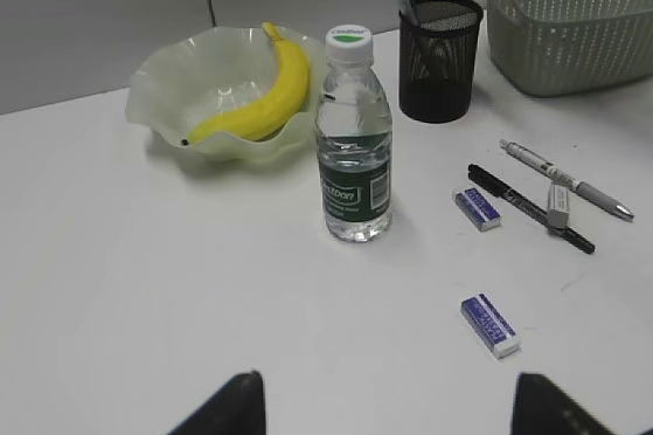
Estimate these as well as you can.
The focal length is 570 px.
- What's the straight-line gap from fingertip to the eraser near (488, 324)? A rough figure will do.
- 12 in
- How far would the fingers have to move in a straight line to touch the silver pen near (588, 192)? A rough figure will do.
- 18 in
- Would the gripper have to move left or right to meet the black pen near (486, 180)?
- Right
- Depth reading at the black pen near (486, 180)? A rough figure will do.
- 21 in
